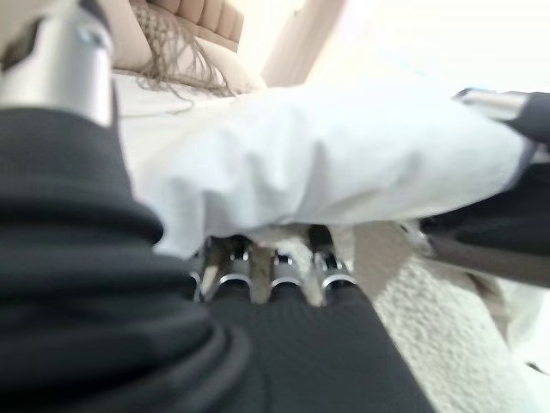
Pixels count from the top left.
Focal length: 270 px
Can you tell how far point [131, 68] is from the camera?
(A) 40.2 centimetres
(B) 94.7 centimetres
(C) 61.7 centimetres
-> (B) 94.7 centimetres
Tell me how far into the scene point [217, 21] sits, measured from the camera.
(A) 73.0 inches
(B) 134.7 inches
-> (A) 73.0 inches
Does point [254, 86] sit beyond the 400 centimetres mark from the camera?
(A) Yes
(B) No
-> (B) No
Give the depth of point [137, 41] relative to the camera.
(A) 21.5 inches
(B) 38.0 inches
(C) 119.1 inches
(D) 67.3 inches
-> (B) 38.0 inches
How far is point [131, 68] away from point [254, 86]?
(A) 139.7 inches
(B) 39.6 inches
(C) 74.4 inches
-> (B) 39.6 inches
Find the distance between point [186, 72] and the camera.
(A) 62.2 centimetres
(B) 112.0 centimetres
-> (B) 112.0 centimetres
